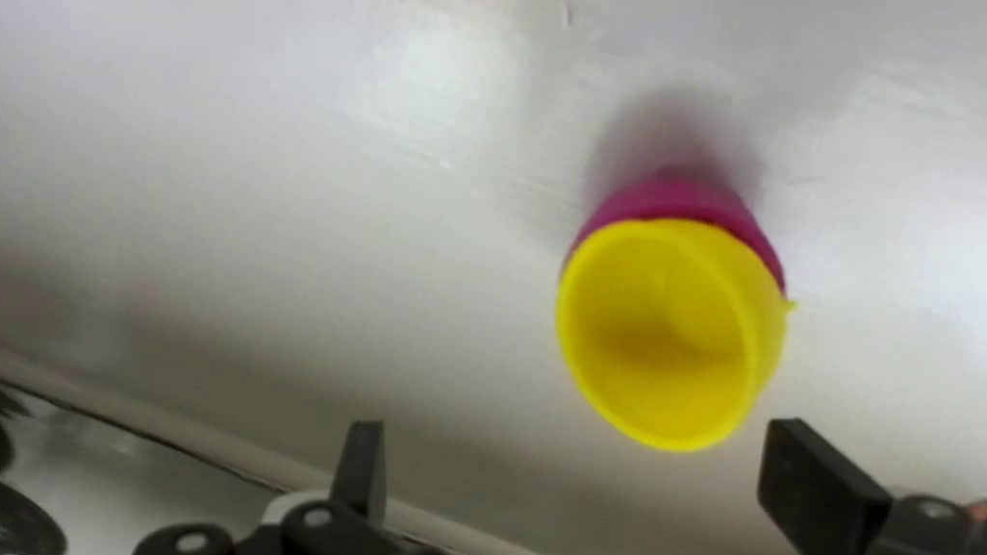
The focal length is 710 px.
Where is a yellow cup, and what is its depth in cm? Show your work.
Pixel: (672, 305)
Endpoints: (567, 263), (762, 388)
Apparent span = √((762 - 567)² + (388 - 263)²) = 232 px
True span ≈ 5.5 cm
Distance from the camera = focal length × true span / apparent span = 710 × 5.5 / 232 = 16.8 cm
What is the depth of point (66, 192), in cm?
26.5
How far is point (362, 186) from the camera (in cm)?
22.9
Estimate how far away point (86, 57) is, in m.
0.23
